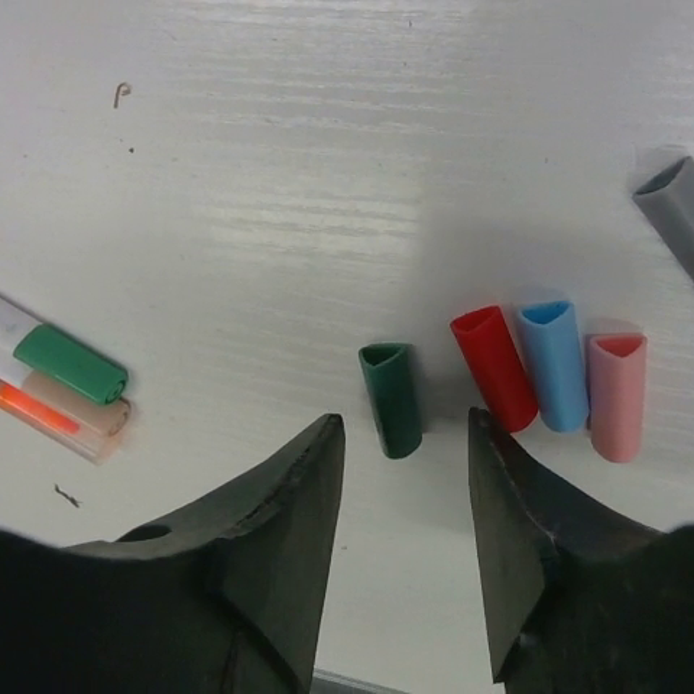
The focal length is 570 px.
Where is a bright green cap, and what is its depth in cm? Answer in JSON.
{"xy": [70, 366], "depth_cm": 17.1}
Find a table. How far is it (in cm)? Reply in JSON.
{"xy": [395, 130], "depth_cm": 12.4}
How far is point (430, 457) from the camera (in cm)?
16.7
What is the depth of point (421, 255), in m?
0.137
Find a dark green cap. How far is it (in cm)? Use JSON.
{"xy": [391, 398], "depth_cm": 14.9}
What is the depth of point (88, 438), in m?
0.183
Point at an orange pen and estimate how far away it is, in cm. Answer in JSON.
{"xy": [46, 412], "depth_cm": 18.2}
